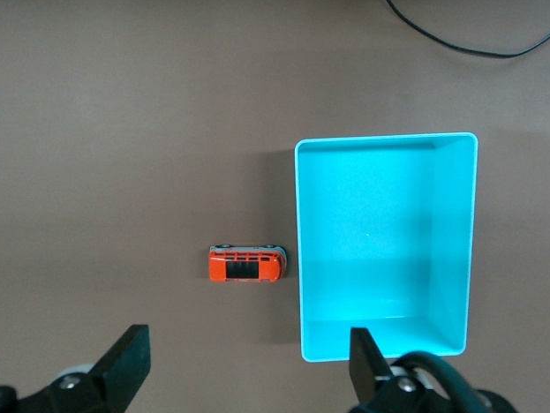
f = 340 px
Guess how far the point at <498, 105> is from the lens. 53.4 cm
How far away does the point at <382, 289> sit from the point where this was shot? 58.1 cm
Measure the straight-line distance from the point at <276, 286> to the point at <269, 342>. 10.6 cm
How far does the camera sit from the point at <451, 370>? 10.7 cm
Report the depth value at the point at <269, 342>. 59.8 cm
